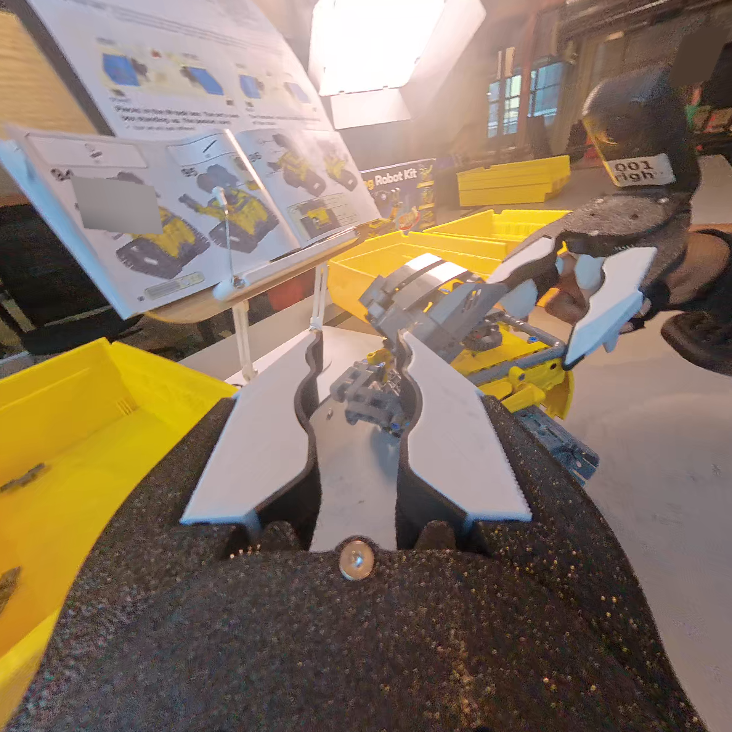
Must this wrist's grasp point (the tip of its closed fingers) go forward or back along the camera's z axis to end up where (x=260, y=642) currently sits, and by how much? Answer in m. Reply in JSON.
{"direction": "back", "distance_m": 0.110}

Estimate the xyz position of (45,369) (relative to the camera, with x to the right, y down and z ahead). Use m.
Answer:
(-0.361, 0.004, 0.345)

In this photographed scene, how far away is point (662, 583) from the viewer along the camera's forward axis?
18.3 cm

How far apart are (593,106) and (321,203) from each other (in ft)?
0.87

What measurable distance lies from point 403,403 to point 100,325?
211.9cm

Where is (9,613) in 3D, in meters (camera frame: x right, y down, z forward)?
(-0.257, 0.178, 0.221)

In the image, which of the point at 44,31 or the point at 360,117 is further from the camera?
the point at 360,117

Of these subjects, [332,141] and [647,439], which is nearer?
[647,439]

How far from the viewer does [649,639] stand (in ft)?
0.15

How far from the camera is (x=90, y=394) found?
0.38m

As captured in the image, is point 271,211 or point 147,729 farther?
point 271,211

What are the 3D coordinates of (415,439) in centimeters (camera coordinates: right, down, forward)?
(1.3, 1.9, 8.0)

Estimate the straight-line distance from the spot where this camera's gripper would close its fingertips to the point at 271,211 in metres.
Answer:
0.24

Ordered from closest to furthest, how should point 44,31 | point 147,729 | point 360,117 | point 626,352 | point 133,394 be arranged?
point 147,729, point 44,31, point 626,352, point 133,394, point 360,117

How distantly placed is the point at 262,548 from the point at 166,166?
328 millimetres

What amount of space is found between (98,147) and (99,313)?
2.04 meters

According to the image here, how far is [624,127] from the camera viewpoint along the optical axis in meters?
0.20

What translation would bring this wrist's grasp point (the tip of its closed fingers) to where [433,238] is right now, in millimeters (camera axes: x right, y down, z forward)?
(131, -232, 443)

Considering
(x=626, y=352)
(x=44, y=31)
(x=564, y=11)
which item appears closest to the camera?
(x=44, y=31)

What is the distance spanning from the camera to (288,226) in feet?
1.09

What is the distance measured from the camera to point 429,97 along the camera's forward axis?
638 millimetres

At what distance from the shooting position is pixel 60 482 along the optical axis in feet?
1.06

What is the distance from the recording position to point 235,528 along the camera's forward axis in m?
0.06

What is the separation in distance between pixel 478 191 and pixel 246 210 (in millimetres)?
951

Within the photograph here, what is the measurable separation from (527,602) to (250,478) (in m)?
0.06

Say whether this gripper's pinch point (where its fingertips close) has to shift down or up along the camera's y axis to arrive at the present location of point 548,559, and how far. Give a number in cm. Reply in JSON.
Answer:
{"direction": "down", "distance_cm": 5.0}

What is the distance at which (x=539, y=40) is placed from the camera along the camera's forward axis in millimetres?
4377
